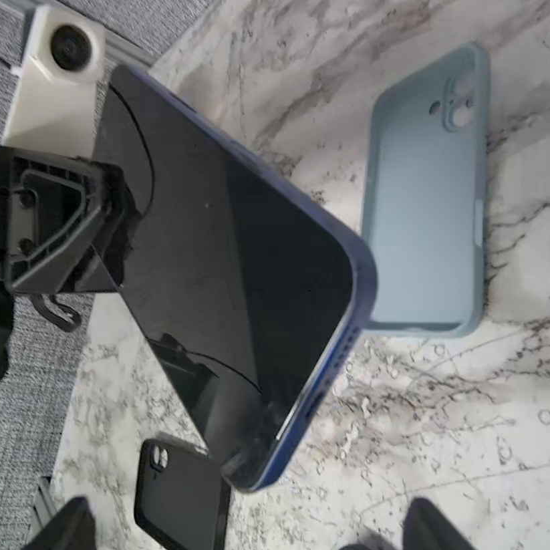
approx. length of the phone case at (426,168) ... 6.0 inches.
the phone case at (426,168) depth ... 10.2 inches.
